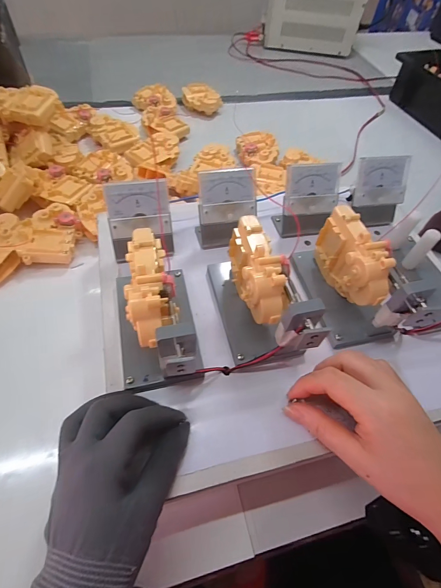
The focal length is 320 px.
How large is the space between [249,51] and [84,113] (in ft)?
2.00

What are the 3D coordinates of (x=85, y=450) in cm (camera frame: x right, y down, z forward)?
(-9.1, 10.6, 21.2)

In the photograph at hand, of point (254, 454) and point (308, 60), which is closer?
point (254, 454)

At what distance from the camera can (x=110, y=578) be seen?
7.08 inches

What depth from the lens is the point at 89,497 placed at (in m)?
0.19

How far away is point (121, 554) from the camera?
0.19 metres

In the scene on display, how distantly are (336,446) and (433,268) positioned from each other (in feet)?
0.85

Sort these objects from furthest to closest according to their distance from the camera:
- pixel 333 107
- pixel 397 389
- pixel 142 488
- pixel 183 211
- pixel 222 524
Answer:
1. pixel 333 107
2. pixel 183 211
3. pixel 222 524
4. pixel 397 389
5. pixel 142 488

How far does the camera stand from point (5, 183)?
0.44 metres

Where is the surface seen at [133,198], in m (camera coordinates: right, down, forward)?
(-0.088, -0.097, 0.319)

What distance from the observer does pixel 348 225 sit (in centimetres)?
30.0

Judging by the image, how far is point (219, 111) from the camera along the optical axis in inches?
27.15

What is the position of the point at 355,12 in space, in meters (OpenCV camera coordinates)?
(0.363, -0.757, 0.857)

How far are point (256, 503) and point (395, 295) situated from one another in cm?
22.5

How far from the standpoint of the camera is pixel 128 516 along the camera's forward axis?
19.7 cm

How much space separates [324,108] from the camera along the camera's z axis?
2.151ft

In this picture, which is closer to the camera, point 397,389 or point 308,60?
point 397,389

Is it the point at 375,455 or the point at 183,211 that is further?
the point at 183,211

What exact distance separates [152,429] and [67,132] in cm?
56.0

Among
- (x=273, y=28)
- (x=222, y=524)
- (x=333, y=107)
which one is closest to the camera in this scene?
(x=222, y=524)

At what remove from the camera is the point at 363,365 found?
0.818 ft

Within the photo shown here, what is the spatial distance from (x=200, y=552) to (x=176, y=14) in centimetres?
164.5

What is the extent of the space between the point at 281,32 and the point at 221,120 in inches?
18.99
